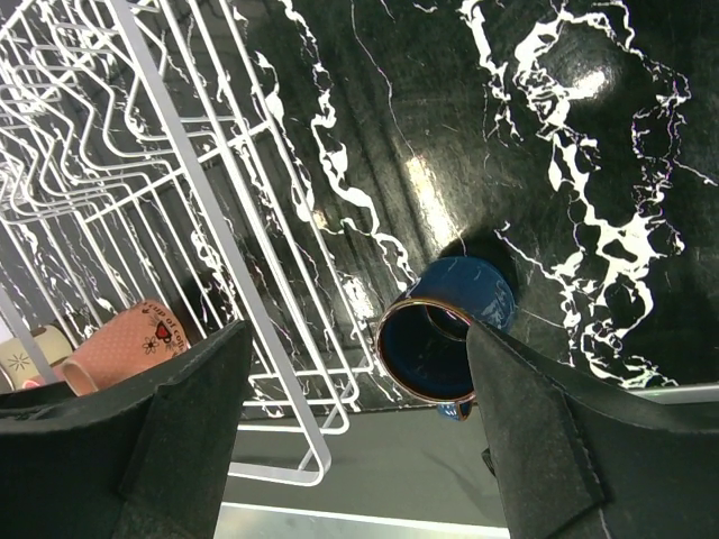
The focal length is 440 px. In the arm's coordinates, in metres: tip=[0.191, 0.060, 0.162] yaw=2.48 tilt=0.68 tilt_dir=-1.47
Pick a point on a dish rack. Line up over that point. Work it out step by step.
Dish rack: at (133, 140)
Where the gripper would land: (480, 220)
Gap right in the picture ≈ -0.314 m
Gap up in the picture ≈ 0.034 m
Picture right, in the arm's axes = (cos(yaw), sin(yaw)) = (cos(2.48), sin(2.48)) = (-0.789, 0.614)
Picture up, in the arm's axes = (-sin(yaw), cos(yaw)) = (-0.614, -0.789)
Move = gap right × picture right + gap up × picture up = -0.314 × (-0.789, 0.614) + 0.034 × (-0.614, -0.789) = (0.227, -0.220) m
New position = tip + move = (0.191, 0.060) + (0.227, -0.220) = (0.418, -0.160) m
Length of the move = √(0.227² + (-0.220)²) = 0.316 m
Lined up already (within 0.02 m)? 0.316 ≥ 0.02, so no
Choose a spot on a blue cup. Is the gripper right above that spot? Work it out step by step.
Blue cup: at (422, 330)
Where the gripper would land: (480, 220)
Gap right in the picture ≈ -0.019 m
Gap up in the picture ≈ -0.065 m
Picture right, in the arm's axes = (cos(yaw), sin(yaw)) = (cos(2.48), sin(2.48)) = (-0.789, 0.614)
Picture up, in the arm's axes = (-sin(yaw), cos(yaw)) = (-0.614, -0.789)
Move = gap right × picture right + gap up × picture up = -0.019 × (-0.789, 0.614) + (-0.065) × (-0.614, -0.789) = (0.055, 0.040) m
New position = tip + move = (0.191, 0.060) + (0.055, 0.040) = (0.246, 0.100) m
Length of the move = √(0.055² + 0.040²) = 0.068 m
Lined up (within 0.02 m)? 0.068 ≥ 0.02, so no
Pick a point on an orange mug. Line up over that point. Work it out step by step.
Orange mug: at (146, 336)
Where the gripper would land: (480, 220)
Gap right in the picture ≈ -0.269 m
Gap up in the picture ≈ -0.127 m
Picture right, in the arm's axes = (cos(yaw), sin(yaw)) = (cos(2.48), sin(2.48)) = (-0.789, 0.614)
Picture up, in the arm's axes = (-sin(yaw), cos(yaw)) = (-0.614, -0.789)
Move = gap right × picture right + gap up × picture up = -0.269 × (-0.789, 0.614) + (-0.127) × (-0.614, -0.789) = (0.290, -0.065) m
New position = tip + move = (0.191, 0.060) + (0.290, -0.065) = (0.481, -0.005) m
Length of the move = √(0.290² + (-0.065)²) = 0.297 m
Lined up already (within 0.02 m)? 0.297 ≥ 0.02, so no
